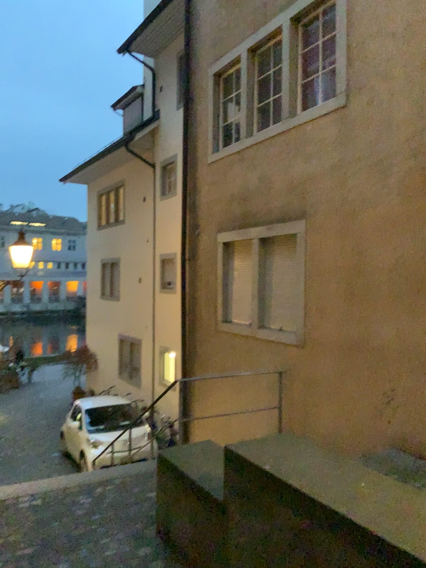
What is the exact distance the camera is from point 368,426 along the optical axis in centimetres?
481

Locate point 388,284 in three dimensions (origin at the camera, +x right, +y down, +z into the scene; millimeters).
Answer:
(1720, 61, 4602)

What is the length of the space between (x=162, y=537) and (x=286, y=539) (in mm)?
1574

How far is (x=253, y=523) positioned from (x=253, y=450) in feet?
1.25

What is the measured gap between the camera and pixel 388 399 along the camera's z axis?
15.0 feet

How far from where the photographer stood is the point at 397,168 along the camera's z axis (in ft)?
14.8

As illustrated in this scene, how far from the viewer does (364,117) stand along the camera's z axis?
4875mm

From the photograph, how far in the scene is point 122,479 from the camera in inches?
185

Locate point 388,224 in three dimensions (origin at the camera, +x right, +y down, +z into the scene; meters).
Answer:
(1.72, -0.52, 4.61)

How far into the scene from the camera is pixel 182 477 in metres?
3.40

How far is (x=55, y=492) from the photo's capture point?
14.4 ft

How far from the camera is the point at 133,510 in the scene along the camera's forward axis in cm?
402

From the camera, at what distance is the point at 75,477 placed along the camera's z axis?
480 centimetres

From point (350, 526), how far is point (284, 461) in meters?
0.58

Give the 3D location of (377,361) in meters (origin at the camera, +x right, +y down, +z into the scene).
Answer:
(1.65, 0.84, 4.72)
